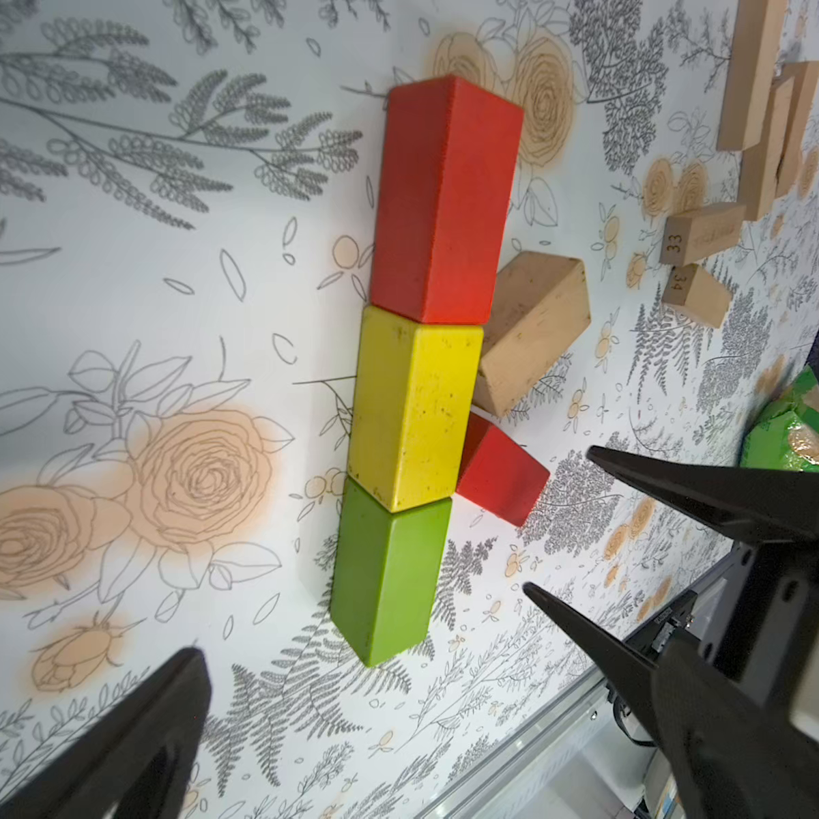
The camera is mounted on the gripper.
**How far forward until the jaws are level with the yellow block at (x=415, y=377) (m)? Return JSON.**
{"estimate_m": 0.065}

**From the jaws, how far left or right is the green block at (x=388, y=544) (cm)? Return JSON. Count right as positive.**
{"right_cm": -1.2}

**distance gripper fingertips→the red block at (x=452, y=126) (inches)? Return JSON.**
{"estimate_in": 4.8}

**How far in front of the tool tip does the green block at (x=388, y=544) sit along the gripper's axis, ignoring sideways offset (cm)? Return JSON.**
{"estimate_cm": 5.7}

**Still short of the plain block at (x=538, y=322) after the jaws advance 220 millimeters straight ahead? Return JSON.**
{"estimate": false}

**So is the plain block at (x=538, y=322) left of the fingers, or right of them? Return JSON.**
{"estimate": "right"}

